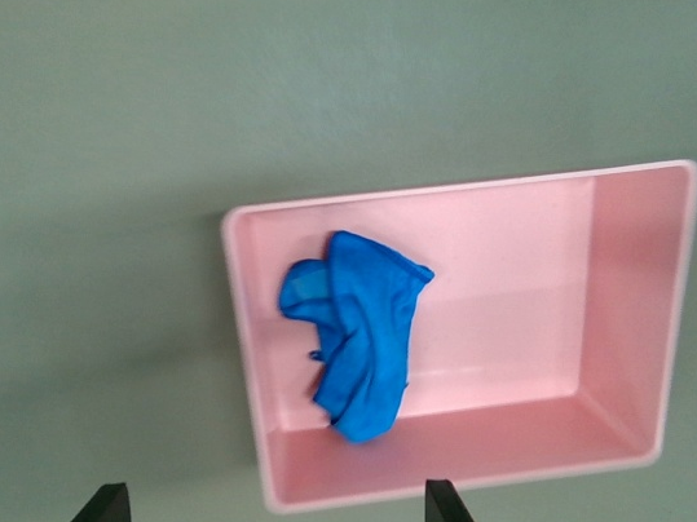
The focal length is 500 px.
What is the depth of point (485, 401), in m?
0.494
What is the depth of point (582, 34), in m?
0.391
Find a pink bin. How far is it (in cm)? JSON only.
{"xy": [515, 436], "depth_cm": 45.2}
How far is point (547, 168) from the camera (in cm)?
42.2
